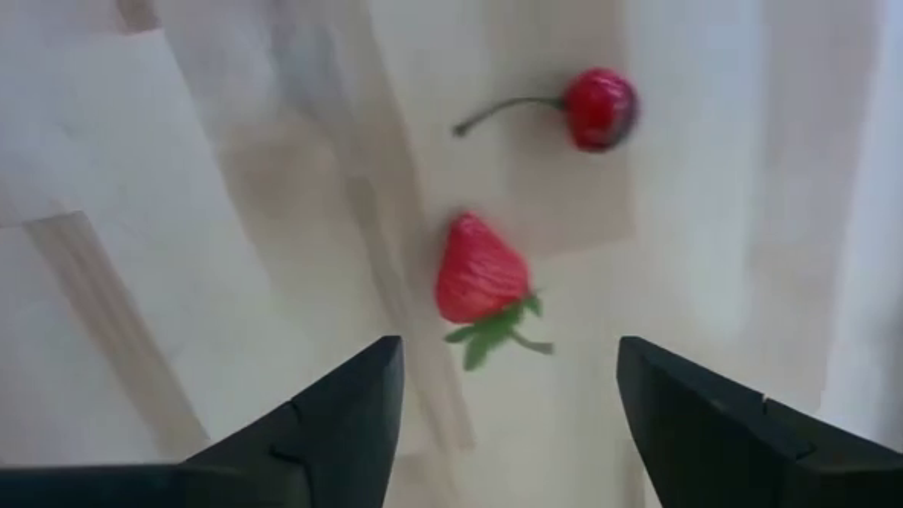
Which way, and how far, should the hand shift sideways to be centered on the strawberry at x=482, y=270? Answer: For the strawberry at x=482, y=270: 0.01 metres left.
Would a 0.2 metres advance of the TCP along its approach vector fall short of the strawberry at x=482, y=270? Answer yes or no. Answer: no
